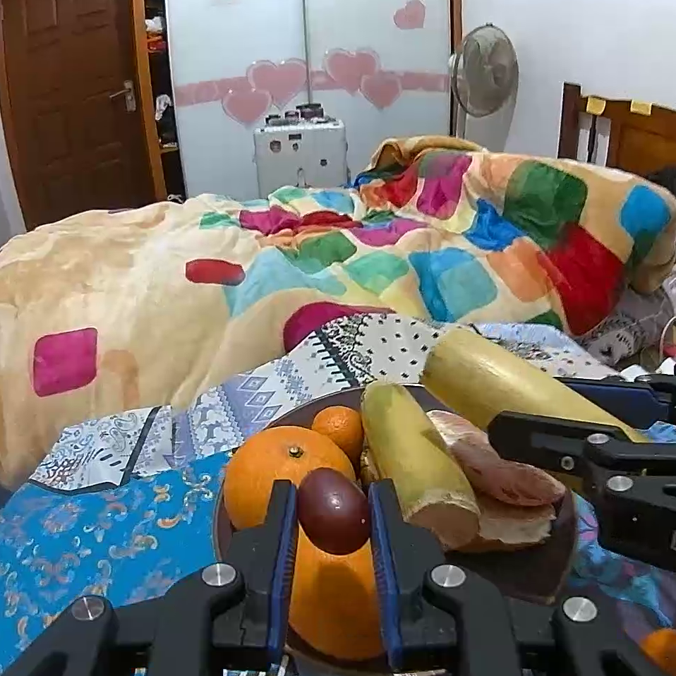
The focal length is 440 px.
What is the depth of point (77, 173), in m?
1.92
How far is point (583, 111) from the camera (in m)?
1.18
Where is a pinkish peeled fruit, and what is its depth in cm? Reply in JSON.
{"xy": [503, 474], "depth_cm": 19.5}
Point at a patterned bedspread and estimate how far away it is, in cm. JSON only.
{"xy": [88, 542], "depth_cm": 22.0}
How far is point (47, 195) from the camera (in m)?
1.92
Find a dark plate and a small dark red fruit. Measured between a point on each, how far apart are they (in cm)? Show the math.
Dark plate: at (518, 574), depth ≈ 18.3 cm
Small dark red fruit: at (332, 511), depth ≈ 11.0 cm
Offset in the image plane ≈ 10.7 cm
Depth offset = 18.3 − 11.0 = 7.3 cm
Total distance = √(offset in the image plane² + depth offset²) = √(10.7² + 7.3²) = 13.0 cm
